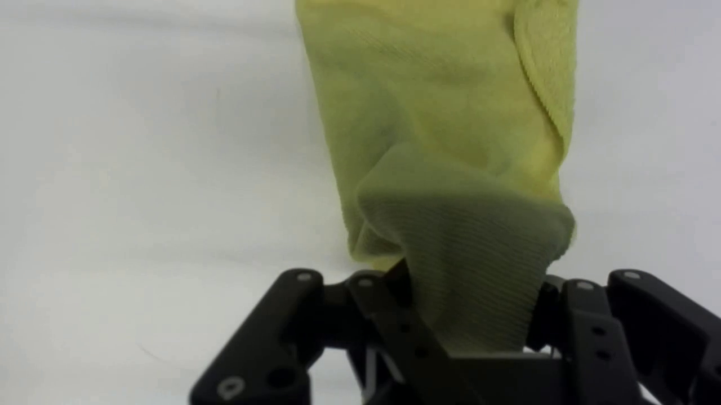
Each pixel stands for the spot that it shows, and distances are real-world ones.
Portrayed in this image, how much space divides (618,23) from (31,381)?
0.415m

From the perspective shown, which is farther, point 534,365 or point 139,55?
point 139,55

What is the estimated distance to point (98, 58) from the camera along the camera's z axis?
0.737 feet

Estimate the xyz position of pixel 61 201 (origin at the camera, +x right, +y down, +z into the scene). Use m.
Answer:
(-0.175, -0.002, 0.240)

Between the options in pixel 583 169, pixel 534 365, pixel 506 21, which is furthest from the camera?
pixel 583 169

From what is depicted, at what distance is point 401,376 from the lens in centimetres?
7.9

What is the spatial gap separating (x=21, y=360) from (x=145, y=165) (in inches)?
5.94

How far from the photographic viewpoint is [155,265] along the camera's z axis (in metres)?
0.250

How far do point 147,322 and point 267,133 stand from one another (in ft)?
0.459

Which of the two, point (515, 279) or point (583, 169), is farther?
point (583, 169)

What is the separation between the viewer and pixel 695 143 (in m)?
0.249

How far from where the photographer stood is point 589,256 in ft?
0.857

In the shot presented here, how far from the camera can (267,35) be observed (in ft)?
0.740

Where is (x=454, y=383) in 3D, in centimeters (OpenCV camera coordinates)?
(1.7, 3.3, 7.6)

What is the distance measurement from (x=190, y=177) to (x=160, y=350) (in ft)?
0.371

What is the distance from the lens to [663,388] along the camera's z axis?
0.357ft

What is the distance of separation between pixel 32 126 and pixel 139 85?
65 mm

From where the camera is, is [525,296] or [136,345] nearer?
[525,296]

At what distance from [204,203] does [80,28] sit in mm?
112

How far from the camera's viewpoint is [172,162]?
23.8cm

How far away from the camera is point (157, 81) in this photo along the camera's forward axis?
0.228 m

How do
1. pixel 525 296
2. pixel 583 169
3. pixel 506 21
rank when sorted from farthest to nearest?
pixel 583 169, pixel 506 21, pixel 525 296

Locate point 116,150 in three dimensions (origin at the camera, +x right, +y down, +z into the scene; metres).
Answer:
(-0.140, -0.031, 0.235)
